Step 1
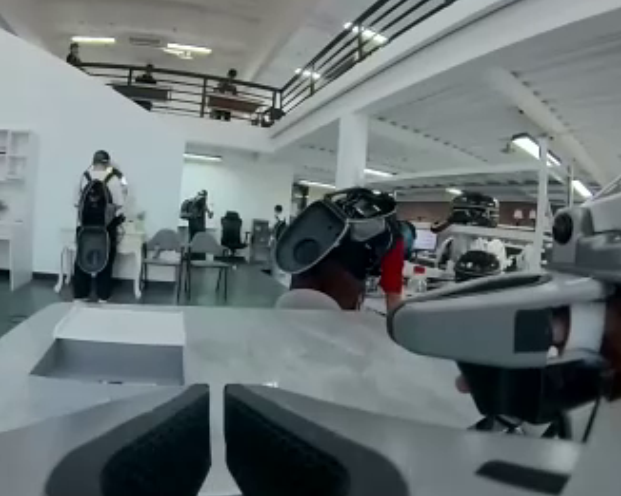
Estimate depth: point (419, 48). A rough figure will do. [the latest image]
about 220cm
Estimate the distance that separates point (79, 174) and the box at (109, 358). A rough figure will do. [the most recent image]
about 333cm
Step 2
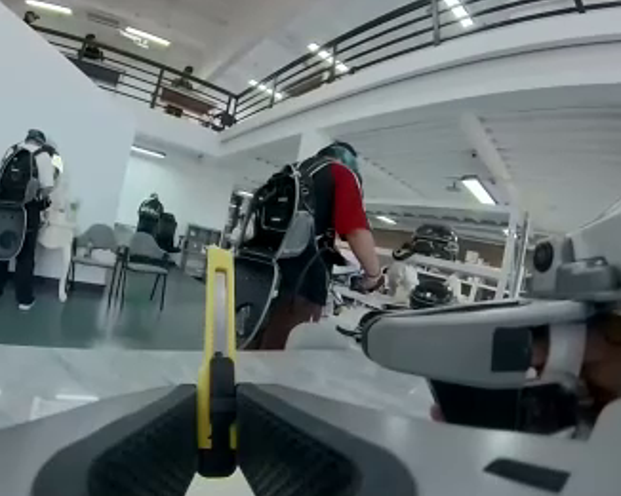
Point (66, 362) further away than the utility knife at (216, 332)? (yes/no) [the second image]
yes
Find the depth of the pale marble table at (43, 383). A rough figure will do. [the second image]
about 27cm
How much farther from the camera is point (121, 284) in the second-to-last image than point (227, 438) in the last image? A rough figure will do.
282cm
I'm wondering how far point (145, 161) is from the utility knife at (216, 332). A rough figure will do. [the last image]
about 499cm
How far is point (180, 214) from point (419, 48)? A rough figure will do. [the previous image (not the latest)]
about 311cm
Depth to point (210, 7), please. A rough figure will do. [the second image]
about 381cm
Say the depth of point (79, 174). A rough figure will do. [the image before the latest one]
about 255cm
